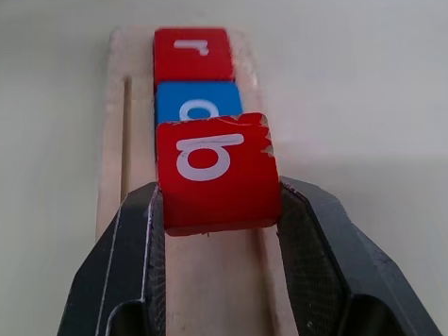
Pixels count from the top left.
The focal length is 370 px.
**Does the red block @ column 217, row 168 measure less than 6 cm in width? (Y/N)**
Y

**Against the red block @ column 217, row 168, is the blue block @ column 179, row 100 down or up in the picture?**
up

